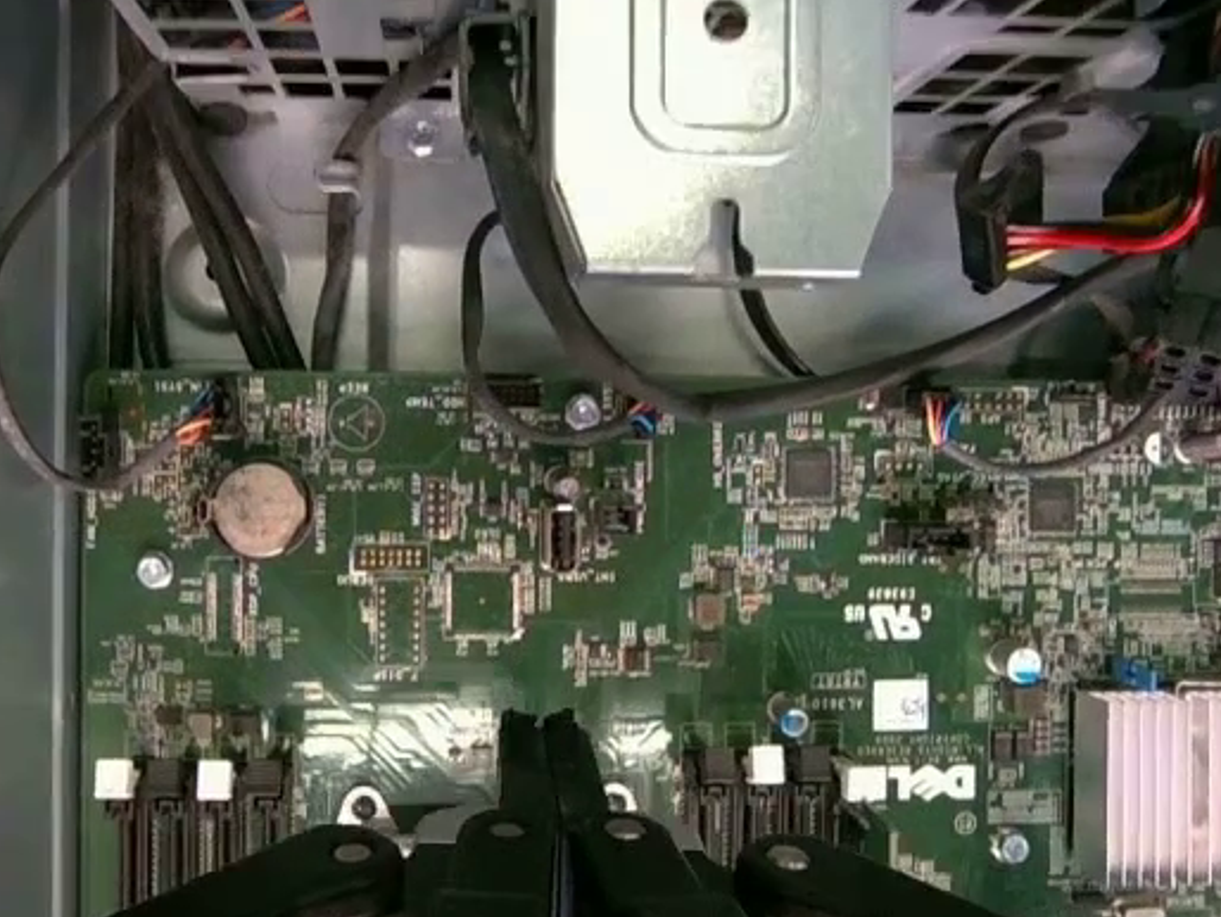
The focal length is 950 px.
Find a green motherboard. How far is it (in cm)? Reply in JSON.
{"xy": [787, 611], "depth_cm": 21.7}
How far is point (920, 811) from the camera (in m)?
0.22
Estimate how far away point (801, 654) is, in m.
0.22
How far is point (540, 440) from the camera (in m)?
0.21
